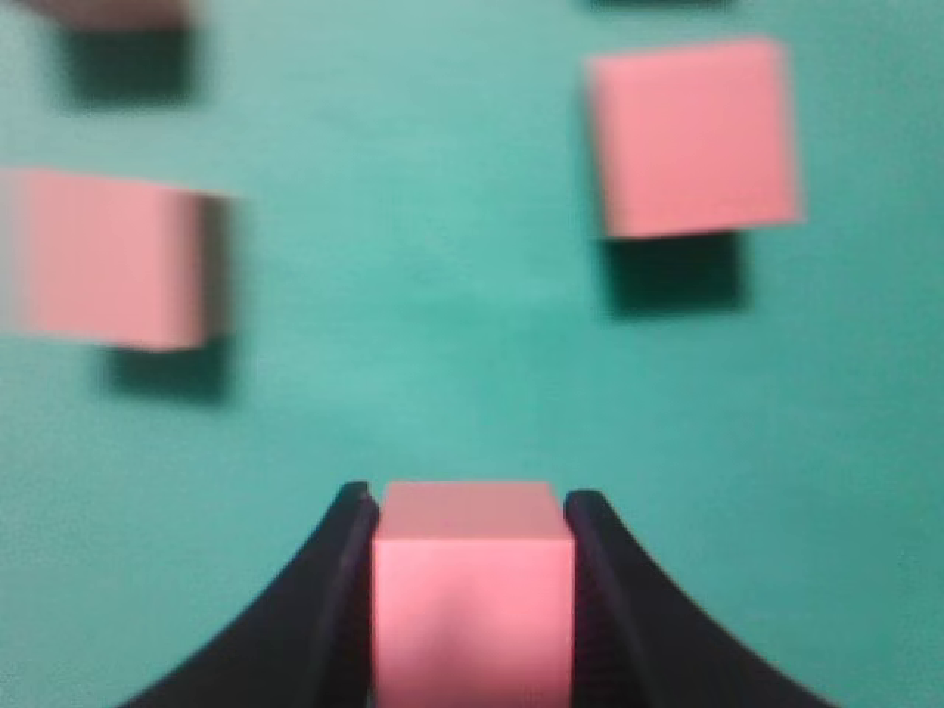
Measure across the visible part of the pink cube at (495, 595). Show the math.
Physical size ≈ 2.9 cm
Edge pixels: (373, 595), (574, 595)
Apparent size = 574 - 373 = 201 px
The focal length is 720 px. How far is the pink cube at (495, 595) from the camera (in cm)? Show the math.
Depth = focal length · physical size / apparent size = 720 · 2.9 / 201 = 10.4 cm
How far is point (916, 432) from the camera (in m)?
0.162
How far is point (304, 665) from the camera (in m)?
0.073
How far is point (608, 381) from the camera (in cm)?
16.3
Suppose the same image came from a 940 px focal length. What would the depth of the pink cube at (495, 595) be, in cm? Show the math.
Depth = focal length · physical size / apparent size = 940 · 2.9 / 201 = 13.6 cm
